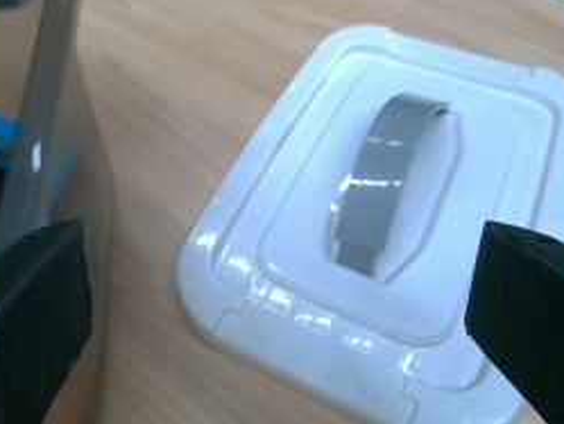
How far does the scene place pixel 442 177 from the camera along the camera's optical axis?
10.78 inches

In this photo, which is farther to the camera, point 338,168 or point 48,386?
point 338,168

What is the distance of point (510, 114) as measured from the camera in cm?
30.3

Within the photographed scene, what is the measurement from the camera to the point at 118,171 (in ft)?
0.939

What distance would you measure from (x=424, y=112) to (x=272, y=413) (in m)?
0.160

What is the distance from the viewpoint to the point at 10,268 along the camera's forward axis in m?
0.072

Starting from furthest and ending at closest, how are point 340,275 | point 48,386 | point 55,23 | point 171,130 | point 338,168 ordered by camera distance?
point 171,130 > point 338,168 > point 340,275 > point 55,23 > point 48,386

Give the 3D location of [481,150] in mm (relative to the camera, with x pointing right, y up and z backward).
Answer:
(109, 34, -286)

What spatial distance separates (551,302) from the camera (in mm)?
83

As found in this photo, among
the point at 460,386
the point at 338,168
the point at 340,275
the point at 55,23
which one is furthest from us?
the point at 338,168

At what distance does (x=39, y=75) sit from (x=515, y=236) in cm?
13.7

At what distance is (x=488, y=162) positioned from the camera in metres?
0.282

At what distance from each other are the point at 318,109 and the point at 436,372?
0.163 metres

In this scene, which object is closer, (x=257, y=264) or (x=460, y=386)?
(x=460, y=386)

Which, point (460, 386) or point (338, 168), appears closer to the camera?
point (460, 386)

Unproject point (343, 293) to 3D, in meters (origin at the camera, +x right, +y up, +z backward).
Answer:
(0.028, -0.039, -0.236)

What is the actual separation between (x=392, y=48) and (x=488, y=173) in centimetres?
10.9

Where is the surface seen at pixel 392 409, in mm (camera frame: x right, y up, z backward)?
(46, -83, -210)

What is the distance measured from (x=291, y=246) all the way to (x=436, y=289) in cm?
7.1

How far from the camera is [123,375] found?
0.725 ft

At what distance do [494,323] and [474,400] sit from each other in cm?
13.4

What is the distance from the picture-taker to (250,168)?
0.908ft

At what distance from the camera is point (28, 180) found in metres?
0.126
